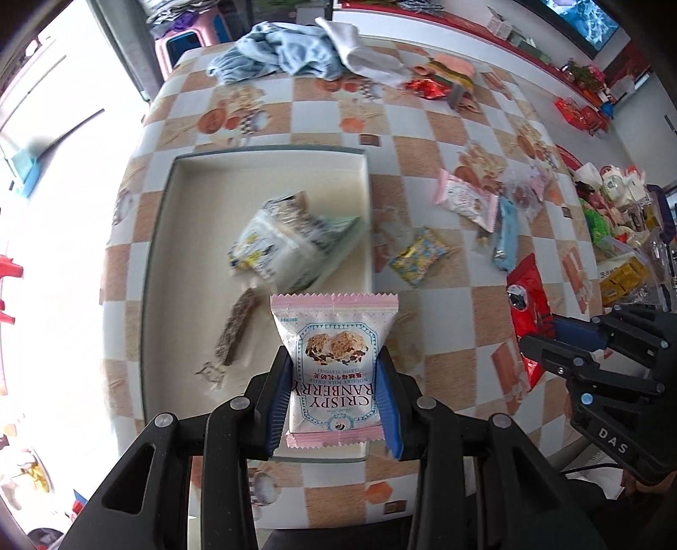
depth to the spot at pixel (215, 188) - 24.7 centimetres.
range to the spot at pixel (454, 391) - 23.2 centimetres.
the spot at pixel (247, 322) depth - 22.3 centimetres.
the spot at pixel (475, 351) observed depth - 24.1 centimetres.
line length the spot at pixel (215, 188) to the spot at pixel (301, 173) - 9.6 centimetres.
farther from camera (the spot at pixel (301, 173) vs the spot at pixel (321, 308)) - The spot at pixel (301, 173).
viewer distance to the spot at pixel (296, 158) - 24.2 centimetres.
